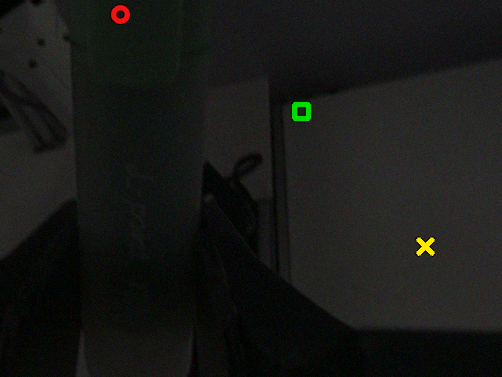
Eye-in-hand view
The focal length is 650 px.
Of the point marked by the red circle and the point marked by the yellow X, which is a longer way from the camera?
The point marked by the yellow X
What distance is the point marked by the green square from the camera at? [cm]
74.8 cm
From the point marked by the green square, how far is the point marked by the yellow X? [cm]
23.1 cm
